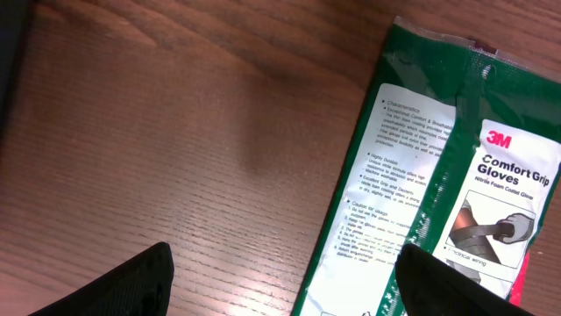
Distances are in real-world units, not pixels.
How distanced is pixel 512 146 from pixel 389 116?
81 millimetres

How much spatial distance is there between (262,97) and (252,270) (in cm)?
12.0

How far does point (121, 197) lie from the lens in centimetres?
19.3

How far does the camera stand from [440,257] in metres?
0.185

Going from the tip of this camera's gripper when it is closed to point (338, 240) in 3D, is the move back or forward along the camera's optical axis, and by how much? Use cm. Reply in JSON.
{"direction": "forward", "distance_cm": 9.6}

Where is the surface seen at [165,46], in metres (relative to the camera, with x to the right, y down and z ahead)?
(-0.078, -0.073, 0.187)

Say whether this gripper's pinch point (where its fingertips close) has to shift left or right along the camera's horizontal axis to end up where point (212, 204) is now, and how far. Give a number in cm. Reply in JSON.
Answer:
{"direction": "left", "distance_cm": 4.7}

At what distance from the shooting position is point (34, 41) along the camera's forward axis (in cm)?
18.4

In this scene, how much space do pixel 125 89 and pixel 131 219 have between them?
8.7 centimetres

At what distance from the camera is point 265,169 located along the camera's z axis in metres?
0.194

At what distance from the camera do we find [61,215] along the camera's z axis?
7.61 inches

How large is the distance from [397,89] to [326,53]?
52mm

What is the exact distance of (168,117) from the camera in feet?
0.623

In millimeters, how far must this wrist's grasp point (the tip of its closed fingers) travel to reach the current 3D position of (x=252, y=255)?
111

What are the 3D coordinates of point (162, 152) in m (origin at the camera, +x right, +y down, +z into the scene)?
(-0.081, -0.004, 0.192)

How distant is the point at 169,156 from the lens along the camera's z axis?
19.2 cm

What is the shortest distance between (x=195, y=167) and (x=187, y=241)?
2.07 inches

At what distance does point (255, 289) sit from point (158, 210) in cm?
8.8

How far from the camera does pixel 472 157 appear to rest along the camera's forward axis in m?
0.180

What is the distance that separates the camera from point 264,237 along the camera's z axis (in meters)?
0.198

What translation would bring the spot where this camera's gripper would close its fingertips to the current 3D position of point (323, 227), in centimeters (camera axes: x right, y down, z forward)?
(2.9, 1.4, 10.0)

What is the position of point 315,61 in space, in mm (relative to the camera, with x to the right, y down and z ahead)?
(21, -64, 190)
